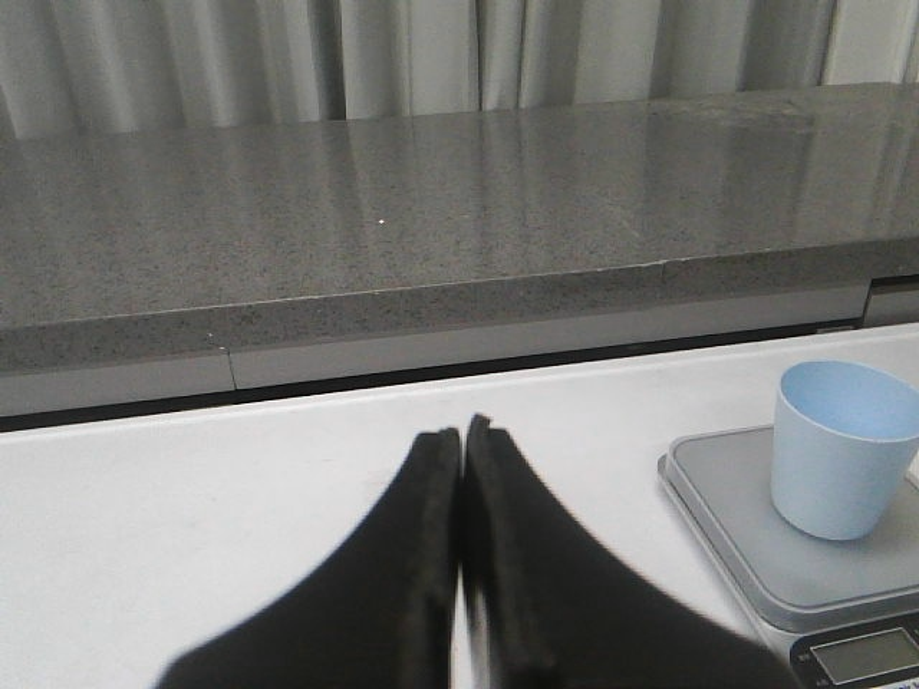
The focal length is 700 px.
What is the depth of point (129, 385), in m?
0.584
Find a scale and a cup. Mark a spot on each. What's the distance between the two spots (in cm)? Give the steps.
Scale: pixel (830, 603), depth ≈ 37.1 cm
Cup: pixel (847, 416), depth ≈ 41.3 cm
Offset across the image ≈ 9.7 cm
Depth offset = 41.3 - 37.1 = 4.2 cm
Straight-line distance = sqrt(offset across the image^2 + depth offset^2) = sqrt(9.7^2 + 4.2^2) = 10.6 cm
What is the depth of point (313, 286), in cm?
58.4
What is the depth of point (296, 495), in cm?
50.4
